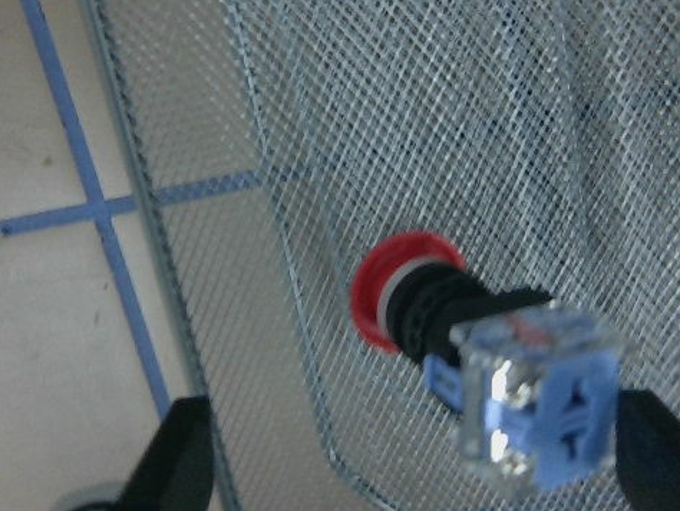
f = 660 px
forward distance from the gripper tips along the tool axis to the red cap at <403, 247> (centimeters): 13
